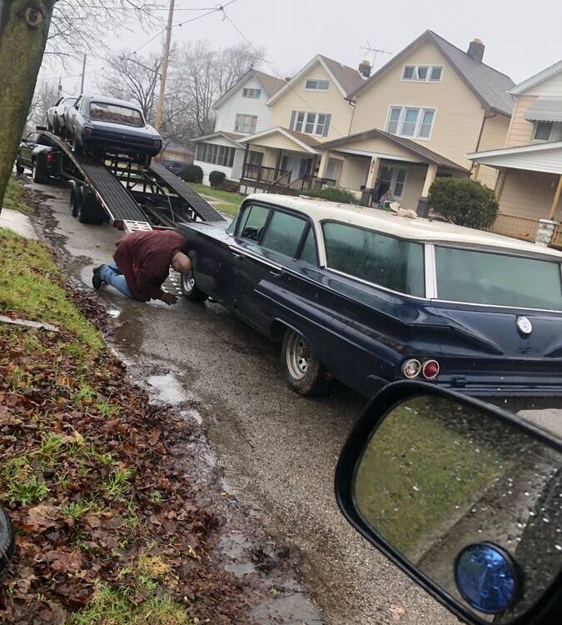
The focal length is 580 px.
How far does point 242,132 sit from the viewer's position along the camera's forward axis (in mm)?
46094

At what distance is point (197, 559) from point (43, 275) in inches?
212

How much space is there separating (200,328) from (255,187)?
99.5 feet

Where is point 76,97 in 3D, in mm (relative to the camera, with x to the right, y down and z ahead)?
(-5661, -5949, 16062)

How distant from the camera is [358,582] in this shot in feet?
10.6

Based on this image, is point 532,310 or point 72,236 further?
point 72,236

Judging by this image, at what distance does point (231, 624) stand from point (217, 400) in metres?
2.65

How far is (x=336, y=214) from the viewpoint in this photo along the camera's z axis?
557cm

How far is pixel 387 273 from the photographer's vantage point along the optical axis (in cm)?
475

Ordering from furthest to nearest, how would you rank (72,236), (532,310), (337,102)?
(337,102) > (72,236) > (532,310)

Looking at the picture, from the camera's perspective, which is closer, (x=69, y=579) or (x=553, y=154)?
(x=69, y=579)

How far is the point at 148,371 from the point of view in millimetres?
5609

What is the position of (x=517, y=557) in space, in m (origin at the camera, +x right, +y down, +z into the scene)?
(0.52, 0.54, 1.27)

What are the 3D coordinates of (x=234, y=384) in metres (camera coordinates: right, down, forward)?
(-0.45, 0.70, 5.66)

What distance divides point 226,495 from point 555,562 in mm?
2848

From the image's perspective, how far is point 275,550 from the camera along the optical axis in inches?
132

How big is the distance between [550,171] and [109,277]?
61.6 ft

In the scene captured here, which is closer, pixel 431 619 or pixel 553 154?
pixel 431 619

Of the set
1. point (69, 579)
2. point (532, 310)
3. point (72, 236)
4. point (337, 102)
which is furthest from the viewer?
point (337, 102)

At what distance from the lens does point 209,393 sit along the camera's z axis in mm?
5344

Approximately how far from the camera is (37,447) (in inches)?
137

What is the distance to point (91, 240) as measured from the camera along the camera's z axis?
451 inches

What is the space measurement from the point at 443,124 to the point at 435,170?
3.12 meters
